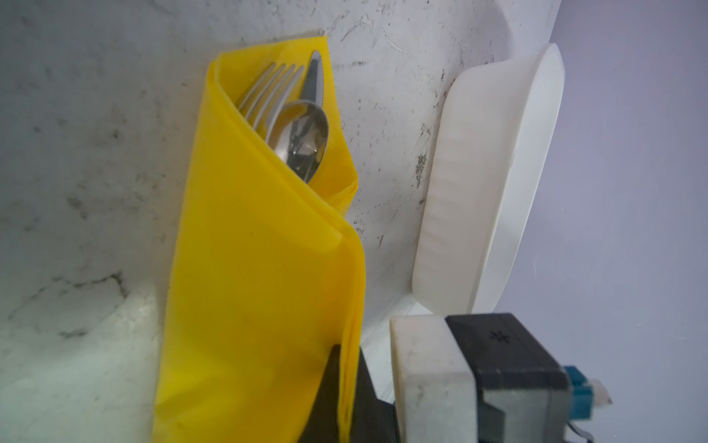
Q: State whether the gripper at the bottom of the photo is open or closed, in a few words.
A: closed on the yellow material
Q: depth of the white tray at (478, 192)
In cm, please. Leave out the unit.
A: 19.2
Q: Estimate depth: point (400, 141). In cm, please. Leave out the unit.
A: 18.6
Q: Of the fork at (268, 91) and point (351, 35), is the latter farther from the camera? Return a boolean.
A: True
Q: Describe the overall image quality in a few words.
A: hazy and slightly soft
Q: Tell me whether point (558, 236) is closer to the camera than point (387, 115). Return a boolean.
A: False
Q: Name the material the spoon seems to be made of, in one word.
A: metal
